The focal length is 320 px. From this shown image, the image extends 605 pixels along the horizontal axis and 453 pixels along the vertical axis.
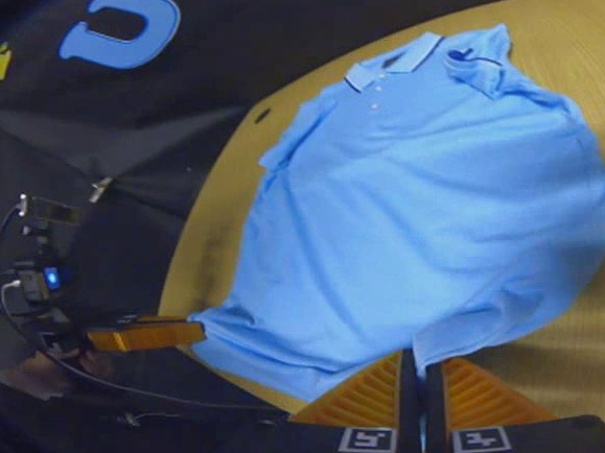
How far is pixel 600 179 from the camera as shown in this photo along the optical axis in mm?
134

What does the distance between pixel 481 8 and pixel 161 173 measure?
890 millimetres

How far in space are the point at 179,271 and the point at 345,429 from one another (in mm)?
683

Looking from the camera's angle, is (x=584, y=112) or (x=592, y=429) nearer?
(x=592, y=429)

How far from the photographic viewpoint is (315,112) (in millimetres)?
477

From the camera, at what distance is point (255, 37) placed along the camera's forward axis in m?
0.577

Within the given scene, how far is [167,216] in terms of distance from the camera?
3.167ft

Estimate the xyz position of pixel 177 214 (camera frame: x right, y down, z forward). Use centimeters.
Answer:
(-43.2, -4.8, 97.4)

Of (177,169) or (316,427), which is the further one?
(177,169)

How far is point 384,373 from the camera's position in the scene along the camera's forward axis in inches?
4.46

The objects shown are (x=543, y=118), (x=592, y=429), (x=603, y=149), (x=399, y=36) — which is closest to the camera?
(x=592, y=429)

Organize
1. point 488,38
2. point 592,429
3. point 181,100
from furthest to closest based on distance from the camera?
point 181,100
point 488,38
point 592,429

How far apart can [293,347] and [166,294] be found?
55.4cm

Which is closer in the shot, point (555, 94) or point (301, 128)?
point (555, 94)

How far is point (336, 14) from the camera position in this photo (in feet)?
1.603

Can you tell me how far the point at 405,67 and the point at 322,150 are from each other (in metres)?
0.173

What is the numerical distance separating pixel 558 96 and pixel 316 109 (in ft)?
1.211

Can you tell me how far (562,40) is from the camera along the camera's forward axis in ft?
0.633

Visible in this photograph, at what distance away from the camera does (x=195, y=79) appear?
0.677 meters

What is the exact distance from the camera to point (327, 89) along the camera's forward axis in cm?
50.0

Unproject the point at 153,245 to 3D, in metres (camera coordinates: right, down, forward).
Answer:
(-0.566, 0.066, 1.027)

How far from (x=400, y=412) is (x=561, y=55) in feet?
1.196

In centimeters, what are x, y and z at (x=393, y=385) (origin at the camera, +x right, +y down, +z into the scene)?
(2.9, 6.9, 10.2)
